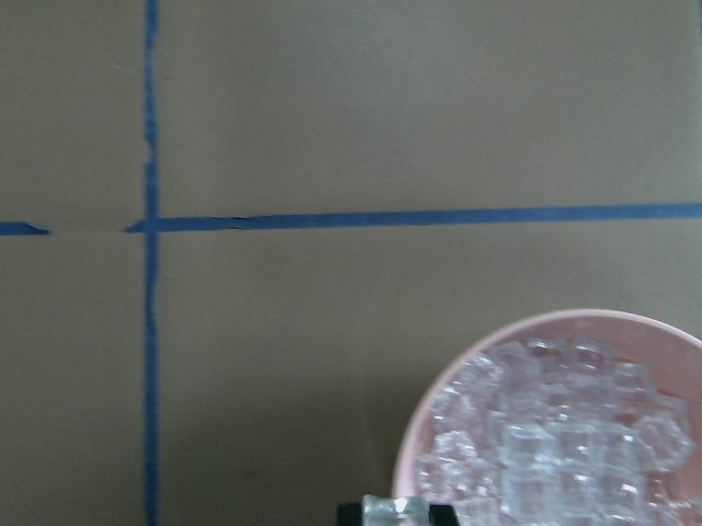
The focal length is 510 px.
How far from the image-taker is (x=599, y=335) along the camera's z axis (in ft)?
0.958

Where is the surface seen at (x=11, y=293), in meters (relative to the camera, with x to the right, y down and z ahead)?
(-0.244, 0.023, 0.362)

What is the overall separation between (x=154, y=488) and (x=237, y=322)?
12.7 centimetres

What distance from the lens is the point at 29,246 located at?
364 millimetres

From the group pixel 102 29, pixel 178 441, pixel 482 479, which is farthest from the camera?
pixel 102 29

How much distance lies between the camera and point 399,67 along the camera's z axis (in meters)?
0.366

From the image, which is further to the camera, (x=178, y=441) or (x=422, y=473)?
(x=178, y=441)

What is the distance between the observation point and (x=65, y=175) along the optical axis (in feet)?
1.205

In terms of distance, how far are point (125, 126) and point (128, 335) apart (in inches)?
5.96

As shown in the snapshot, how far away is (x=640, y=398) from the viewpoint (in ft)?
0.968

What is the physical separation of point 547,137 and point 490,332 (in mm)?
144

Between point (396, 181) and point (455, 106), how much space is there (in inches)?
2.70

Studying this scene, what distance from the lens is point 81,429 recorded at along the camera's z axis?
0.354 meters

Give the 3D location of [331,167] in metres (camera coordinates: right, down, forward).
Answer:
(-0.015, -0.067, 0.363)

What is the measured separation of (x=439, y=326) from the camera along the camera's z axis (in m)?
0.352

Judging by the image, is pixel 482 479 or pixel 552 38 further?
pixel 552 38

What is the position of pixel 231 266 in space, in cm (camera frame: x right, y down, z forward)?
(-8.5, 0.4, 35.9)

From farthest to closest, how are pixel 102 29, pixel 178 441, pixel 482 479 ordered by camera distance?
1. pixel 102 29
2. pixel 178 441
3. pixel 482 479

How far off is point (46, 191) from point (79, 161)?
0.032 m

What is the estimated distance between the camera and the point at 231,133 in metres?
0.366

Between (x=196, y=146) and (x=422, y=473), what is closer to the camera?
(x=422, y=473)

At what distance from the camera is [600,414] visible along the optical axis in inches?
11.55

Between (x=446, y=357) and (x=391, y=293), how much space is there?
59 mm
